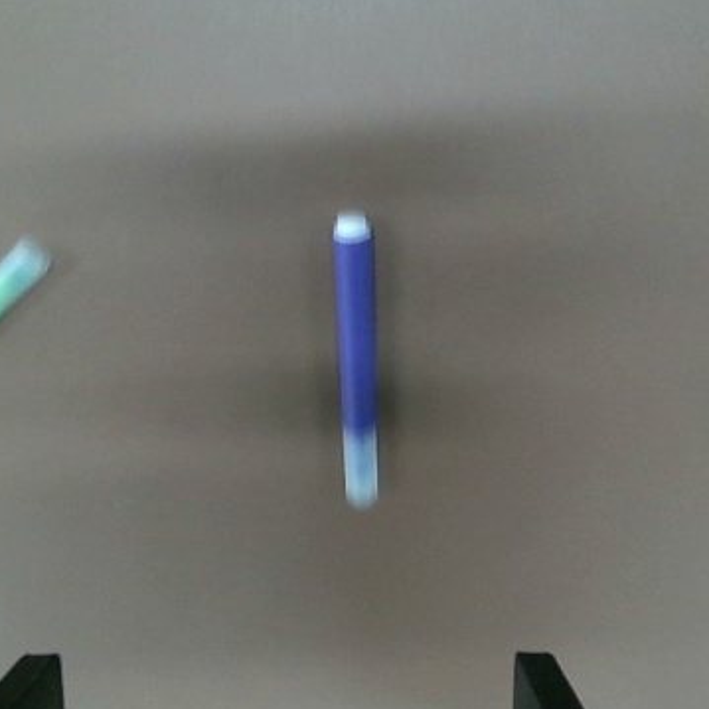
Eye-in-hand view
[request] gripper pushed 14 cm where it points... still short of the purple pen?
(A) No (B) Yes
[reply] B
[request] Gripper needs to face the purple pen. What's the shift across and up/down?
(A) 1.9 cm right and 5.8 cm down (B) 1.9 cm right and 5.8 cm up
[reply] B
